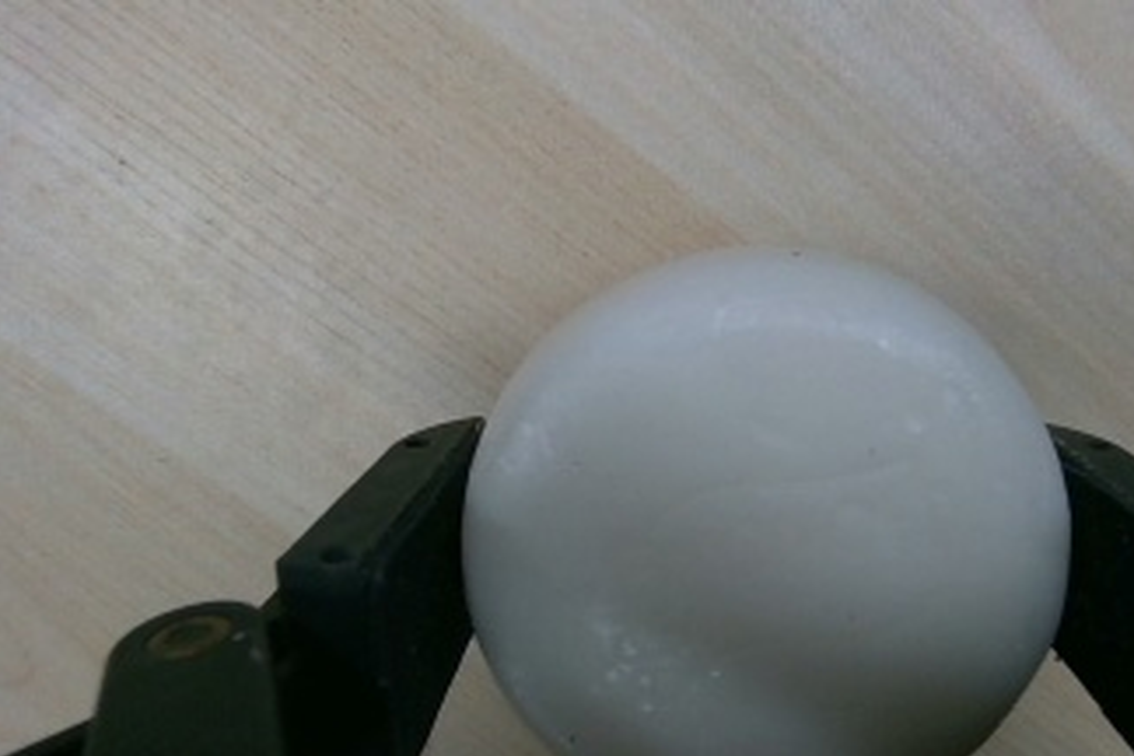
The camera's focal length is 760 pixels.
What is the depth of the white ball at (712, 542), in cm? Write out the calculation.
Real size ≈ 6.2 cm
Opposite edges: (467, 542), (1065, 542)
Apparent size = 1065 − 467 = 598 px
Depth = focal length × real size ÷ apparent size = 760 × 6.2 ÷ 598 = 7.9 cm
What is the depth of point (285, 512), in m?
0.12
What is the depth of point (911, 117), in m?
0.11
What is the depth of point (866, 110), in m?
0.11
